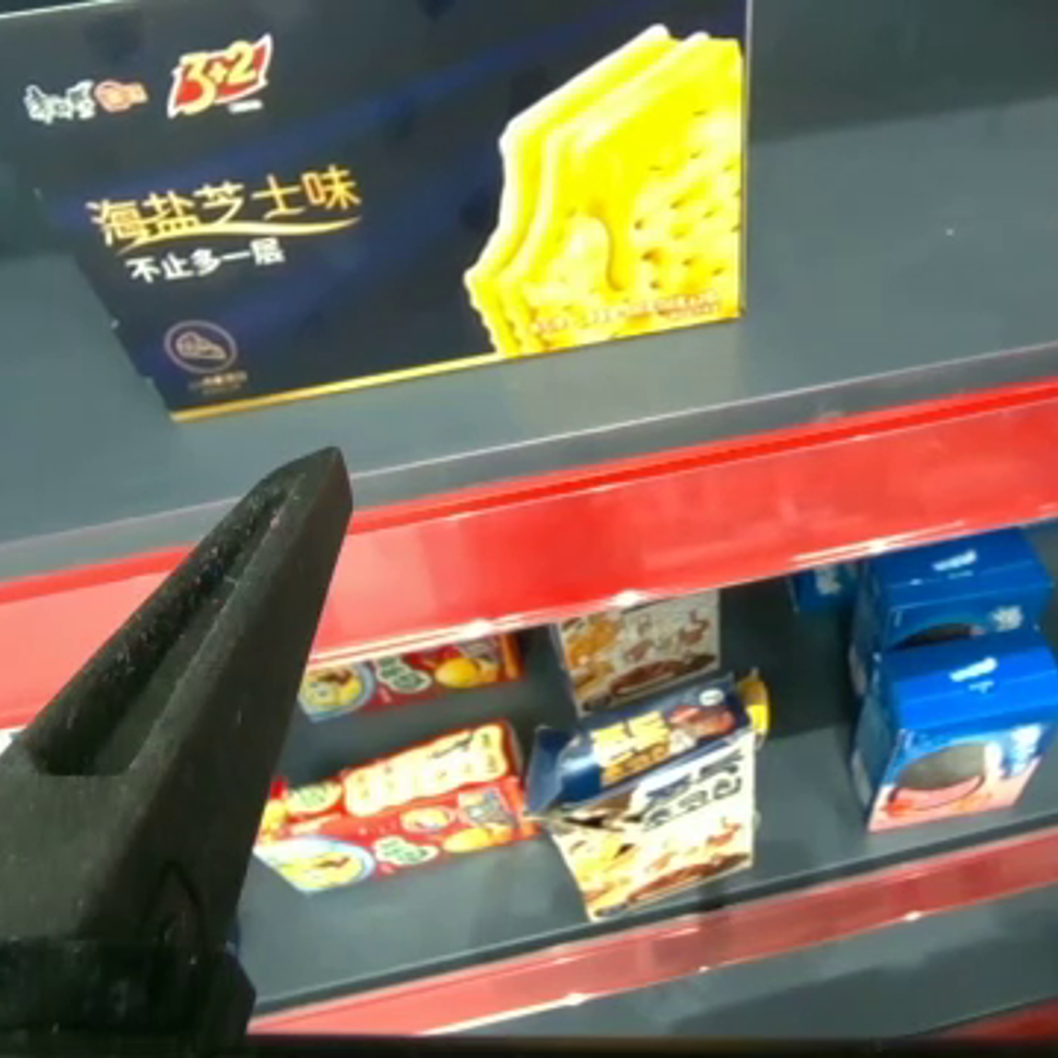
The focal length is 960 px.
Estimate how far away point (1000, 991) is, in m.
0.865
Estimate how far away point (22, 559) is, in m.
0.229
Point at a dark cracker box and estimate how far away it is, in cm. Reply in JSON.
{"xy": [409, 192], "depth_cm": 21.8}
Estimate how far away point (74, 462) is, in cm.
24.5
